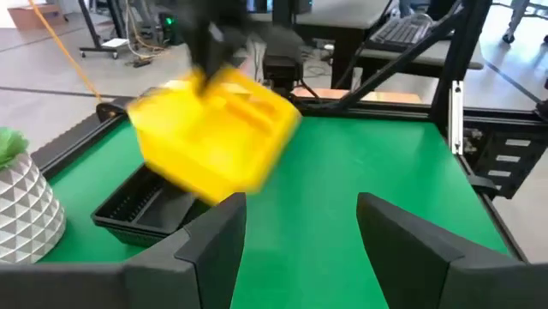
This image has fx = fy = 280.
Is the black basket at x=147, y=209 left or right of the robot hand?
left

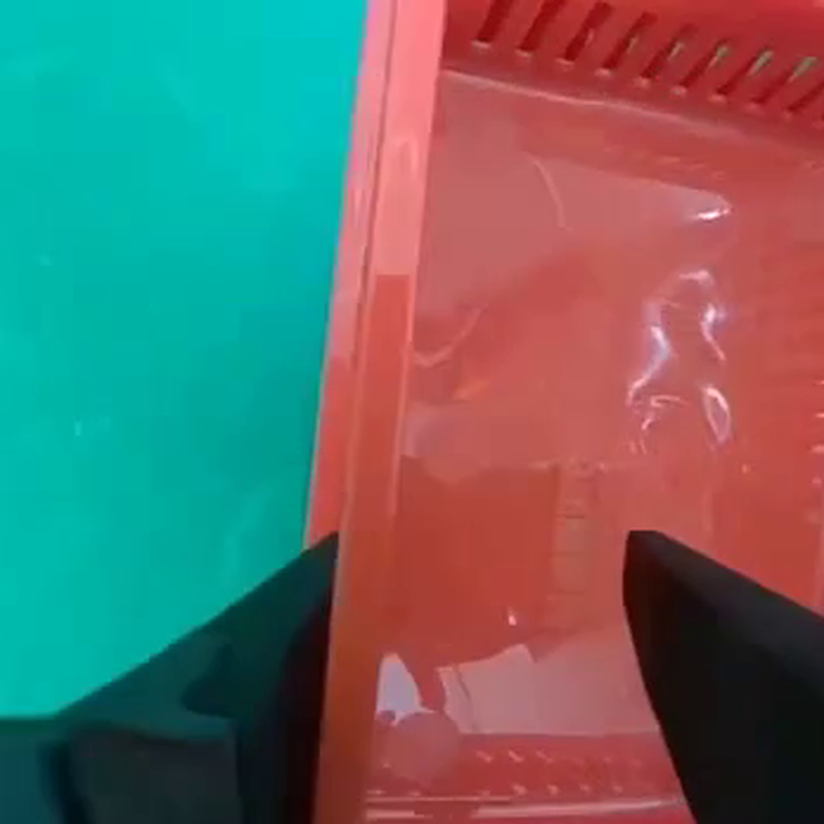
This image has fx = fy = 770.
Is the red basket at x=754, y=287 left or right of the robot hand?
right

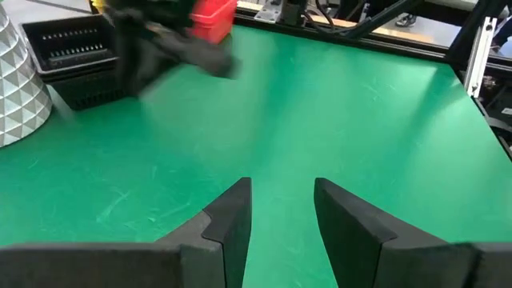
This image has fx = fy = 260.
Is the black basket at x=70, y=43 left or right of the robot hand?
left

